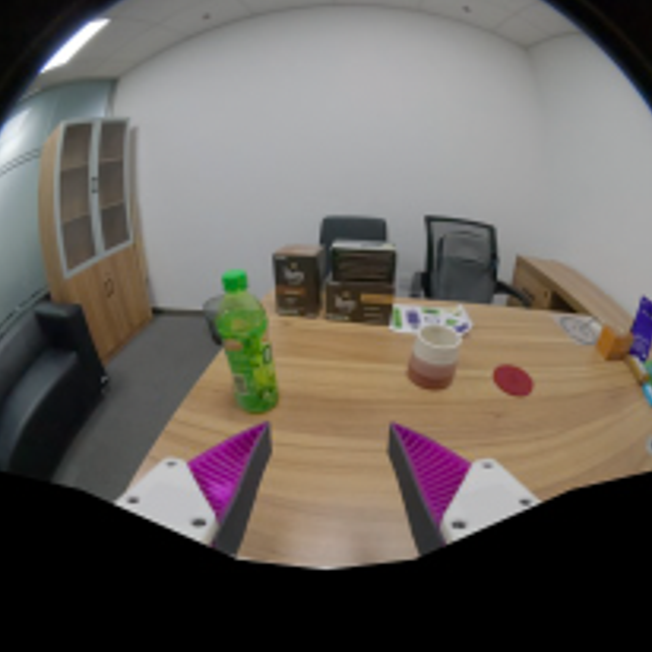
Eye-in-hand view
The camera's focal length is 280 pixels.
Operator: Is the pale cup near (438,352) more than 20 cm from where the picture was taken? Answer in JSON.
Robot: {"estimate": true}
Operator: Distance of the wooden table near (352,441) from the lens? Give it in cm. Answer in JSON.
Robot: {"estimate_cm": 34.0}
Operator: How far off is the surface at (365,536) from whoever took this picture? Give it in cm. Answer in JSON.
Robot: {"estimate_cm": 22.2}
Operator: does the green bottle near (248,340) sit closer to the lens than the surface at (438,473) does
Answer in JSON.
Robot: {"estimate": false}
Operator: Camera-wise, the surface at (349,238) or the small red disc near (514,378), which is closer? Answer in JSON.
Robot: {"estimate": "small red disc near (514,378)"}
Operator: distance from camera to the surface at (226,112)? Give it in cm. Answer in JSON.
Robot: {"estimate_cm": 139.6}
